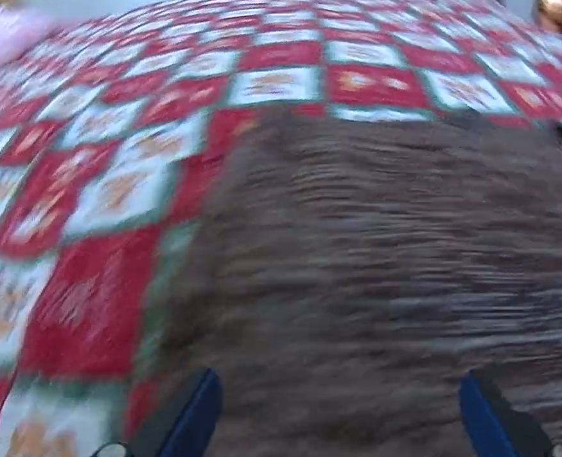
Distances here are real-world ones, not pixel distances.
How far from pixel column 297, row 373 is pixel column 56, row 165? 316 millimeters
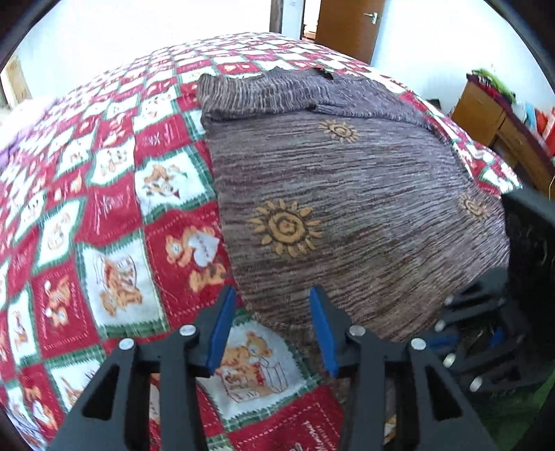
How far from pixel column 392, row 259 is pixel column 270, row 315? 119 millimeters
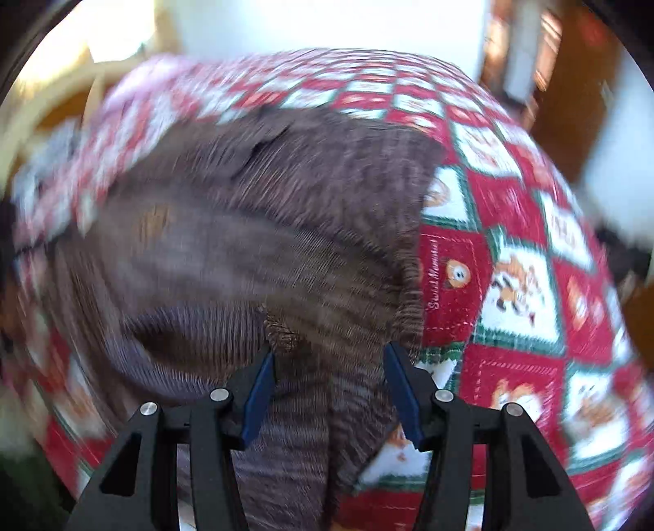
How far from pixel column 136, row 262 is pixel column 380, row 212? 225 millimeters
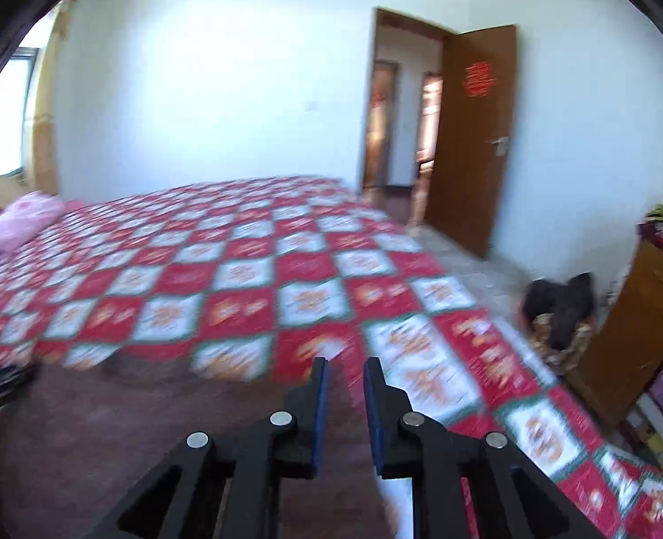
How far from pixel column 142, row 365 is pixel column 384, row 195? 4041 millimeters
